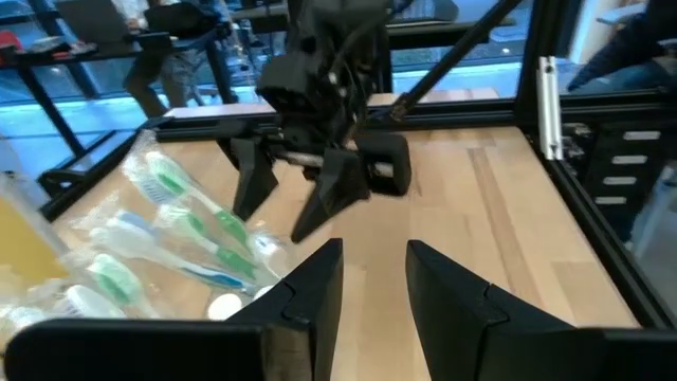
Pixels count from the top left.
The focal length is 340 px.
the toothbrushes at column 180, row 228 camera distance: 202 mm
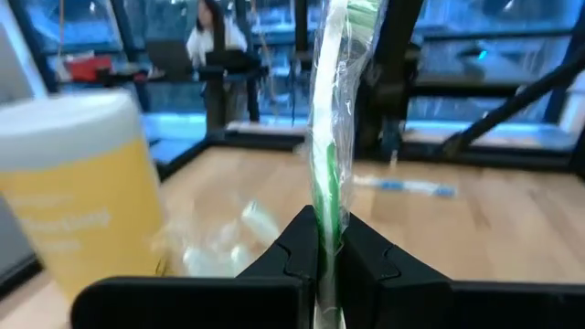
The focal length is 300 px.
the point at column 116, row 211 camera distance: 231 mm
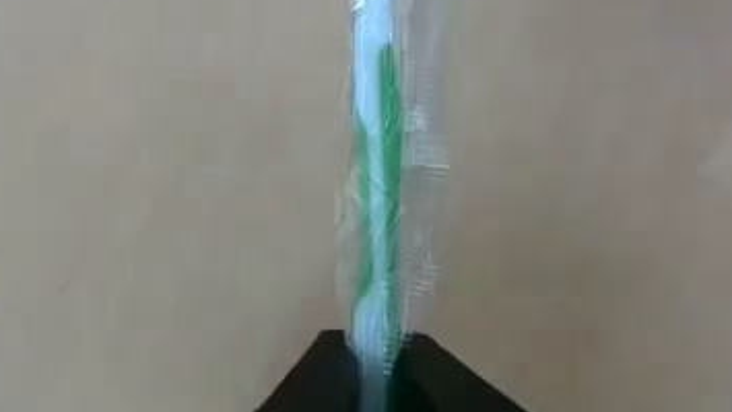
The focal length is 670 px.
the point at column 380, row 19 camera distance: 128 mm
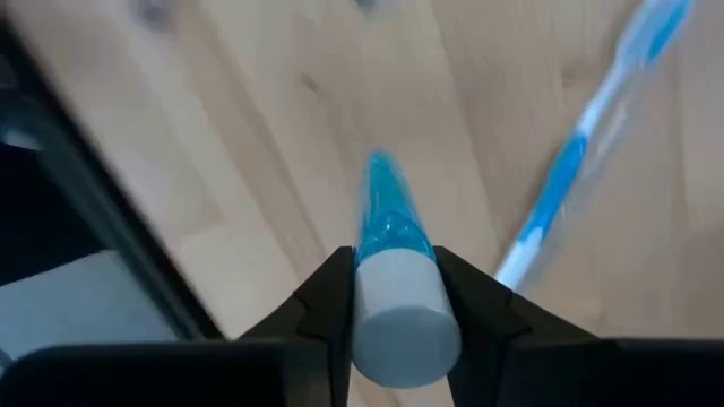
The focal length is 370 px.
the blue brush at column 566, row 182 camera distance: 180 mm
